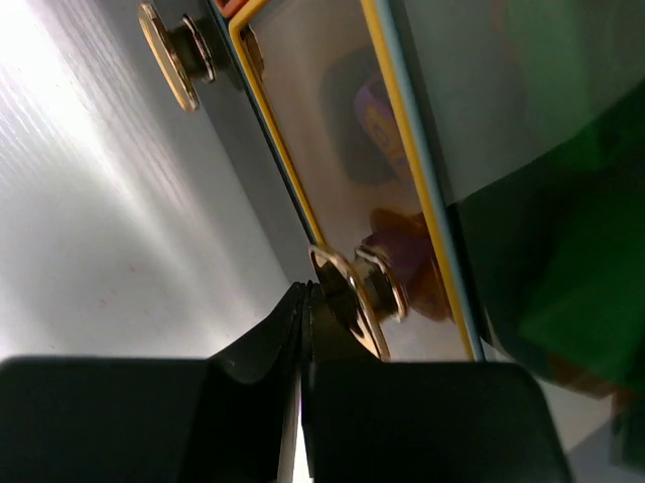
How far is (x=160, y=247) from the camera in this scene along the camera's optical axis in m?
0.201

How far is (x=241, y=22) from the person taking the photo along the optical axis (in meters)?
0.113

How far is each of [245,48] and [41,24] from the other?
0.104 meters

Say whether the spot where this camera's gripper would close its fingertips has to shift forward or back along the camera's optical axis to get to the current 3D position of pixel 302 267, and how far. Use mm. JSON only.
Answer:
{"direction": "forward", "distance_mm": 89}

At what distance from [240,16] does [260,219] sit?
122 mm

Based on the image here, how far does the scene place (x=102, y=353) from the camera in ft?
0.659

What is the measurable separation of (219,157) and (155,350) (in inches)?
4.31

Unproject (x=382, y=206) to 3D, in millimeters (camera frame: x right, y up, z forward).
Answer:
(16, 11, 106)

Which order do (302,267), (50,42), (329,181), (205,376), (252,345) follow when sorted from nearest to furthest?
(205,376), (252,345), (329,181), (50,42), (302,267)

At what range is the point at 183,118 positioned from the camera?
19.2 cm

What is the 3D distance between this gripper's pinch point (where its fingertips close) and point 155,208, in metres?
0.097

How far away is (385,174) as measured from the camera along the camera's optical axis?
0.318ft

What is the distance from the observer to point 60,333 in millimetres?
190

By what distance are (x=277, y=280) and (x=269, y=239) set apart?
0.026 metres

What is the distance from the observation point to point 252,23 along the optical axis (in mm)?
111

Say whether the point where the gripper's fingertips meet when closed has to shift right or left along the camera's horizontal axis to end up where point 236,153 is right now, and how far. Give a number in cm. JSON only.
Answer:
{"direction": "left", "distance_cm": 3.9}

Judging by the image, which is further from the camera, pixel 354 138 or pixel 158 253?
pixel 158 253

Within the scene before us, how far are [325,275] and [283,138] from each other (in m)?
0.047

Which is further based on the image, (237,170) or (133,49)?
(237,170)

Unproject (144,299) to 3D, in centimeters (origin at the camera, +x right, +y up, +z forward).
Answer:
(-9.2, -2.7, 20.4)

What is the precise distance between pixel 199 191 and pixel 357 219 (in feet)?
0.371

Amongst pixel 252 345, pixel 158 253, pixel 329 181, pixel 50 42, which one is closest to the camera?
pixel 252 345

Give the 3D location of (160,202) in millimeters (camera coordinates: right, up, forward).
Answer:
(-81, 22, 196)

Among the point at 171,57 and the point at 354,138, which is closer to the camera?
the point at 354,138

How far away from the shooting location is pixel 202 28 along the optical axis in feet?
0.469

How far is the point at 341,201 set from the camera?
12.2cm

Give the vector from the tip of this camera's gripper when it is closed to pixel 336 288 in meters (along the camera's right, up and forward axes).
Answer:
(0.010, 0.004, -0.027)
